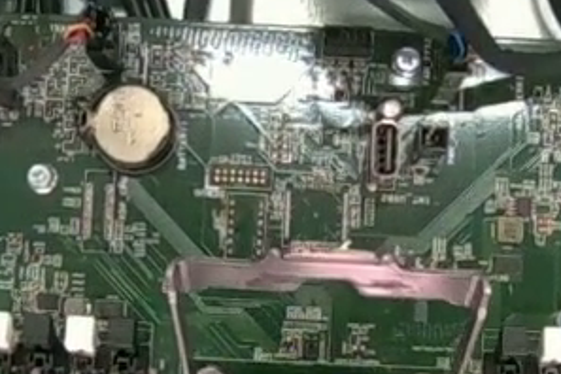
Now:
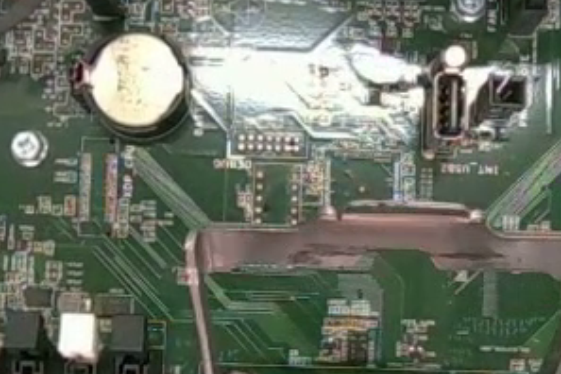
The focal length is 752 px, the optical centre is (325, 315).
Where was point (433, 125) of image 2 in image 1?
[372, 165]
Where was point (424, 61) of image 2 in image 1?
[368, 109]
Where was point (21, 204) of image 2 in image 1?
[35, 224]
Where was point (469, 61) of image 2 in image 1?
[405, 111]
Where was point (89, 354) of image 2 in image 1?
[89, 349]
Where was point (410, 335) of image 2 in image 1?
[354, 336]
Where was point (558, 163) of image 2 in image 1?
[479, 195]
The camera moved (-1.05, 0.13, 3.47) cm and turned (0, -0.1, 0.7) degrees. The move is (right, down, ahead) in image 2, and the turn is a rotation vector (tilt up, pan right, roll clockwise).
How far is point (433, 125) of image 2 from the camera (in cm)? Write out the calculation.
In image 1: (372, 165)
Lens distortion: small
With the camera's turn undone = (372, 165) rotated by (0, 0.1, -0.7) degrees = (371, 164)
Parallax in x = 371 - 433 = -62 px
Pixels from centre = 371 - 325 = 46 px
Depth = (focal length * move right - pixels from centre * move ahead) / parallax = (752 * (-1.05) - 46 * 3.47) / (-62) = (-789.6 - 159.62) / (-62) = -949.22 / (-62) = 15.3 cm
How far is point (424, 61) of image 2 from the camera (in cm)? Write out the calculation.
In image 1: (368, 109)
Lens distortion: small
With the camera's turn undone = (368, 109) rotated by (0, 0.1, -0.7) degrees = (367, 108)
Parallax in x = 367 - 424 = -57 px
Pixels from centre = 367 - 325 = 42 px
Depth = (focal length * move right - pixels from centre * move ahead) / parallax = (752 * (-1.05) - 42 * 3.47) / (-57) = (-789.6 - 145.74) / (-57) = -935.34 / (-57) = 16.4 cm
